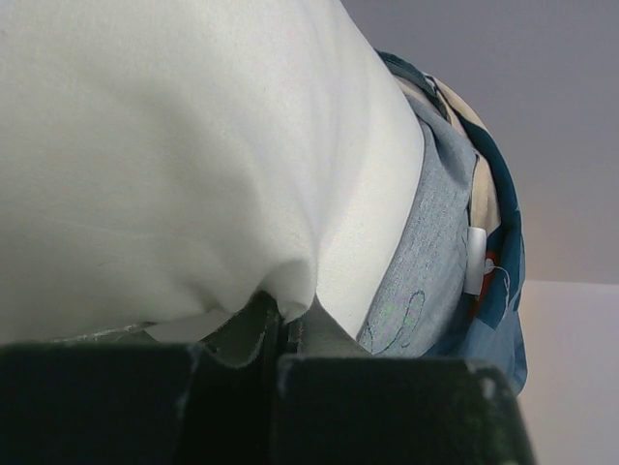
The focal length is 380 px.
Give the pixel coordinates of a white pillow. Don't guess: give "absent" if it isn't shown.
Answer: x=174, y=145
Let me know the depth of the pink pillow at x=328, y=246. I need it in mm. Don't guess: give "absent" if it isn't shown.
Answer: absent
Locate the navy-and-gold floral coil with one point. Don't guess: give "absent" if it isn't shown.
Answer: absent
